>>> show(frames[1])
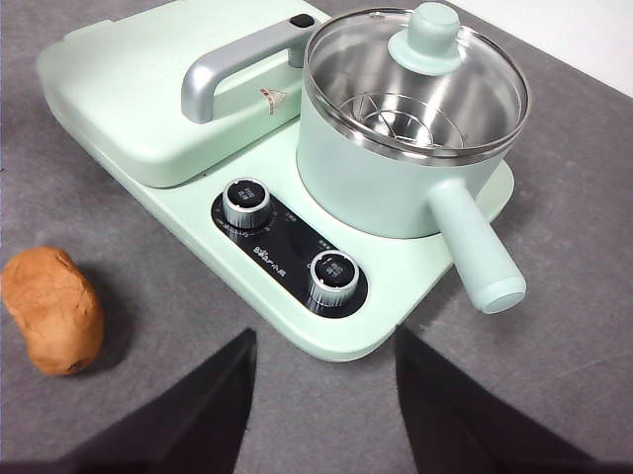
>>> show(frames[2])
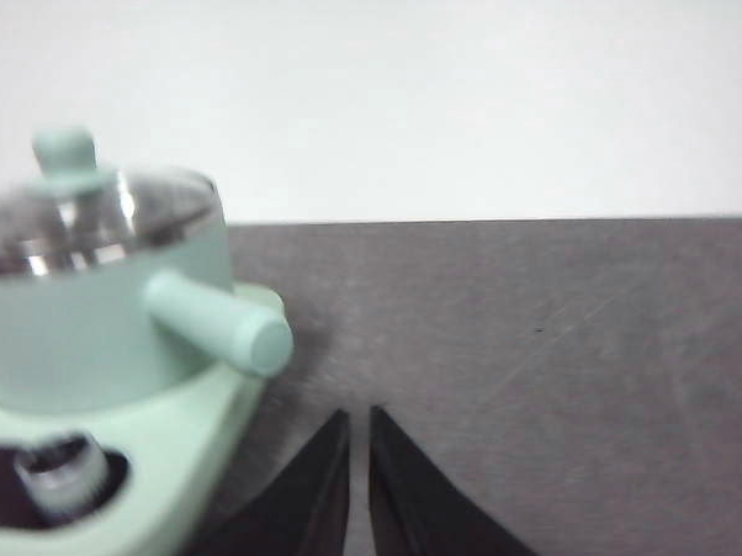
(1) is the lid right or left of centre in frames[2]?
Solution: left
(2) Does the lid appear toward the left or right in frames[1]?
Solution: right
